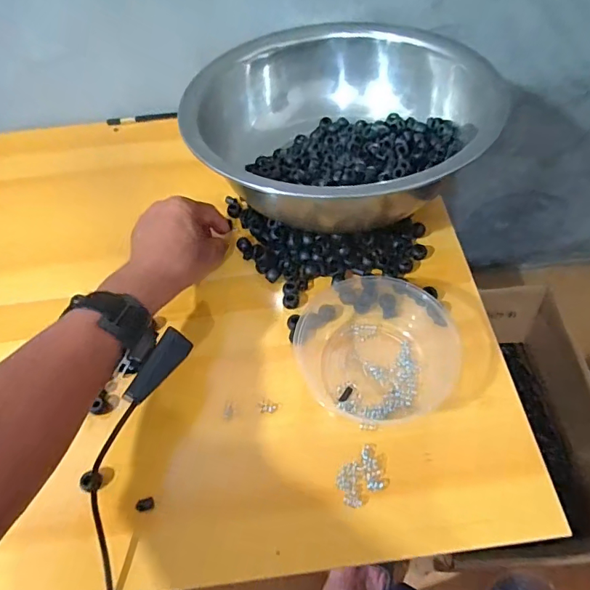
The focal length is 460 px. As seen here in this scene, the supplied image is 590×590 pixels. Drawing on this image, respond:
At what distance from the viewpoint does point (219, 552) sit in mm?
366

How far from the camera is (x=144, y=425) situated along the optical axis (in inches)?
16.29

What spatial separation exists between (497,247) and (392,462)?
0.63 m

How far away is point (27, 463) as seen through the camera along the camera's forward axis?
28.1 cm

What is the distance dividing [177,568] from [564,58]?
2.461ft

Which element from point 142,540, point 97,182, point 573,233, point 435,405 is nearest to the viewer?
point 142,540

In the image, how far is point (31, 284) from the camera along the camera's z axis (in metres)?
0.54

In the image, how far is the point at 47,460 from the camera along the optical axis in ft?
0.98

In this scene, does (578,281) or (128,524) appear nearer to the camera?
(128,524)

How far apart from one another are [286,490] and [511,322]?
66.1 cm

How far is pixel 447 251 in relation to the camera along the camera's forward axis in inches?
20.21

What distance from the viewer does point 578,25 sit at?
1.936 feet

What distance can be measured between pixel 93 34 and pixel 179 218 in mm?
532

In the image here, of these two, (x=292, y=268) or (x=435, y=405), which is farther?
(x=292, y=268)

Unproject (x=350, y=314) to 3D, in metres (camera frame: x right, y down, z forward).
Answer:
(0.057, 0.021, 0.470)

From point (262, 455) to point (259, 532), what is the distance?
0.06 metres

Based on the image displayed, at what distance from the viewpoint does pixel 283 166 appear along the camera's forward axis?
529 mm

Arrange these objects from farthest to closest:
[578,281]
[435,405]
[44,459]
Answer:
[578,281], [435,405], [44,459]

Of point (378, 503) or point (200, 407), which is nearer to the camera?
point (378, 503)

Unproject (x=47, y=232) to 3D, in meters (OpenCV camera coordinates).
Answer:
(-0.301, -0.075, 0.565)

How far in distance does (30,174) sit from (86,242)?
10.2cm

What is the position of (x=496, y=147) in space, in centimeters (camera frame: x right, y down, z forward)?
(31.5, -23.1, 72.4)

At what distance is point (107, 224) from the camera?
1.979ft
